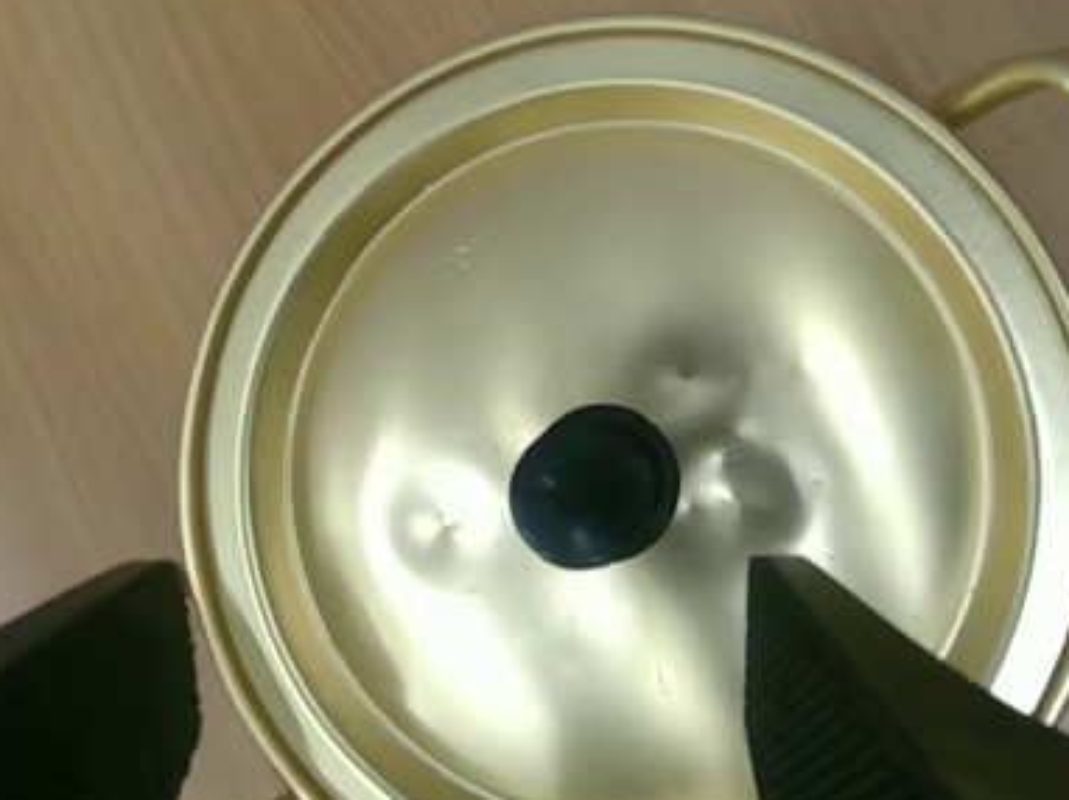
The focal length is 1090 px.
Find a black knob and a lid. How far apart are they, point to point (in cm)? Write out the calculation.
Black knob: at (594, 490), depth ~ 17.1 cm
Lid: at (636, 309), depth ~ 20.3 cm
Gap across the image ~ 3.0 cm
Depth gap = 20.3 - 17.1 = 3.2 cm
Distance = sqrt(gap across the image**2 + depth gap**2) = sqrt(3.0**2 + 3.2**2) = 4.4 cm
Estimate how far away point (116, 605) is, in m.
0.107
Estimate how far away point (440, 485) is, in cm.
20.6
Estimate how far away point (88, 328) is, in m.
0.301
